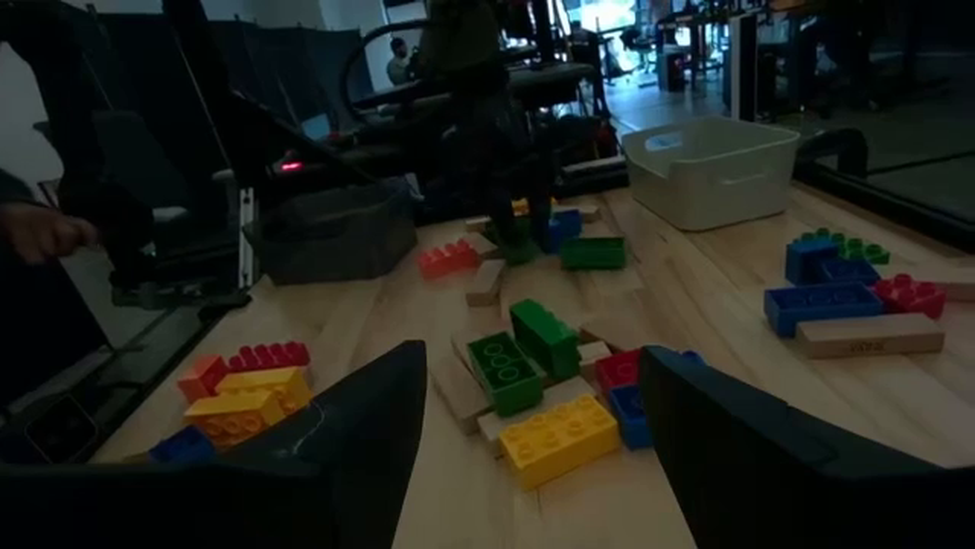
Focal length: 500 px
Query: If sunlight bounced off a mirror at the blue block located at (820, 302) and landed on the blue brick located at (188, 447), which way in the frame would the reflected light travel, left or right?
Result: left
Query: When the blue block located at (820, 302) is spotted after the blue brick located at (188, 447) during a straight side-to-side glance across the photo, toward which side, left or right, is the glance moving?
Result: right
